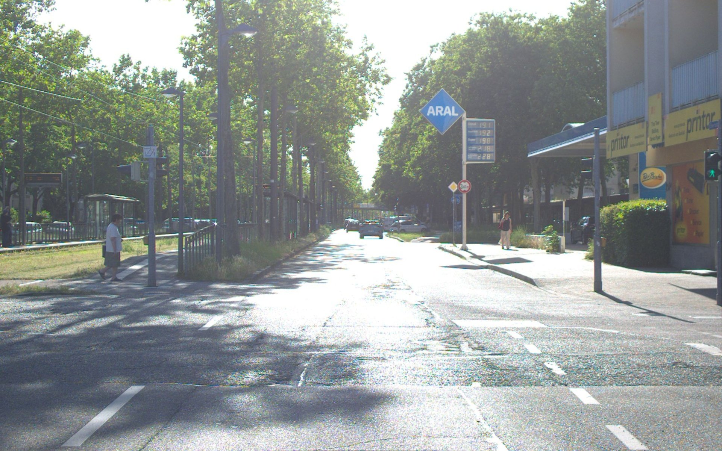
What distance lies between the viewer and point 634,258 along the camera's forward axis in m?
36.7

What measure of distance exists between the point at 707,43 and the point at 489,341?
17.6 meters

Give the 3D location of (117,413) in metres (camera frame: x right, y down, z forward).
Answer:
(-1.76, 1.40, 9.39)

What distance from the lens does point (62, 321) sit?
57.8ft

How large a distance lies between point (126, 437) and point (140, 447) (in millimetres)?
278

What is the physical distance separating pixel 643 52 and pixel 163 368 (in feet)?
87.7

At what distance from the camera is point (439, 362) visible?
1297 cm

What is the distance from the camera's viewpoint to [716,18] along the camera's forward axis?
3046cm

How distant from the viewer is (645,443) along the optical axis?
8464 mm

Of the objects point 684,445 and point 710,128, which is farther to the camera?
point 710,128

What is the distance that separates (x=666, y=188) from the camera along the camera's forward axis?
141 ft

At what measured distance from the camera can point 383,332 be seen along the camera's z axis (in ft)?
53.6

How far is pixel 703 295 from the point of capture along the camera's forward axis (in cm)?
2544

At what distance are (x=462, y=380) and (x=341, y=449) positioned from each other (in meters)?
3.65

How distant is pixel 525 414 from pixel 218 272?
71.0ft

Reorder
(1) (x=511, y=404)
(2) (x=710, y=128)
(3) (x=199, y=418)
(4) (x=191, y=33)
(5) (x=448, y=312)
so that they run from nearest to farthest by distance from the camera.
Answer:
(3) (x=199, y=418) < (1) (x=511, y=404) < (5) (x=448, y=312) < (2) (x=710, y=128) < (4) (x=191, y=33)

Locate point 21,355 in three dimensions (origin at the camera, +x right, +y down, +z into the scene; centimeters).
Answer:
(-344, 137, 1314)

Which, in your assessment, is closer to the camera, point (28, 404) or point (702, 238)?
point (28, 404)

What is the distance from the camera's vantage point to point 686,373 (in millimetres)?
12112

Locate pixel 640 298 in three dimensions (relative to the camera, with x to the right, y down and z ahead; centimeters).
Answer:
(553, 150, 2526)

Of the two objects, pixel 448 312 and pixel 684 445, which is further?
pixel 448 312

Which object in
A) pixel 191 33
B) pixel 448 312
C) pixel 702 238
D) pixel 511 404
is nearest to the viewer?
pixel 511 404

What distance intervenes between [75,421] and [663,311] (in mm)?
14382
